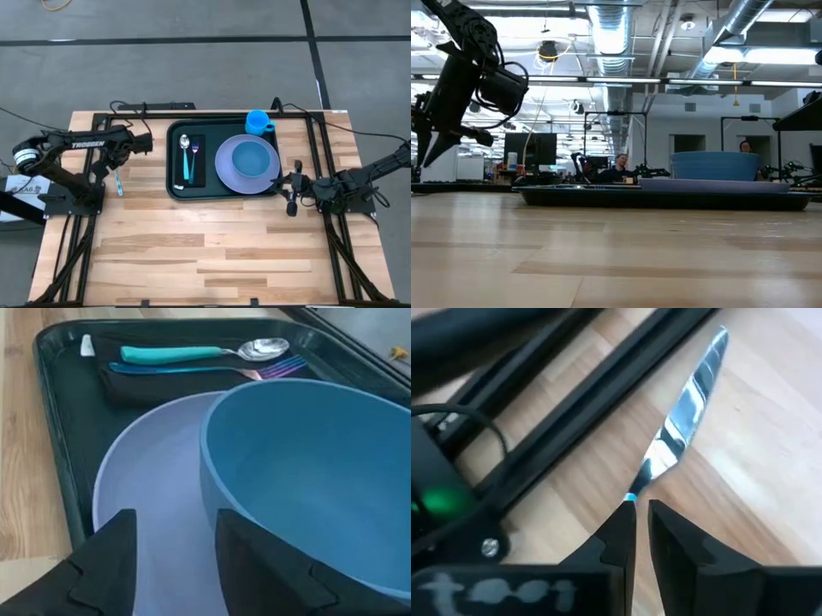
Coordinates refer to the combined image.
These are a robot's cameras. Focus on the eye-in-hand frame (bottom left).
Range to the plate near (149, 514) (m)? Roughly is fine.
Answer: 0.26
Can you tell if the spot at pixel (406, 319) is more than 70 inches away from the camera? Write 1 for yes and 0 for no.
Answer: 1
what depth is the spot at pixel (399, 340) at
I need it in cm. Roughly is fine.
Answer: 344
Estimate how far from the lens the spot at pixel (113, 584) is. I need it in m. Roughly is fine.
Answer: 0.07
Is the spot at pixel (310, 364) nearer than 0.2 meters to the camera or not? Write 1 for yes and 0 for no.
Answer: 0
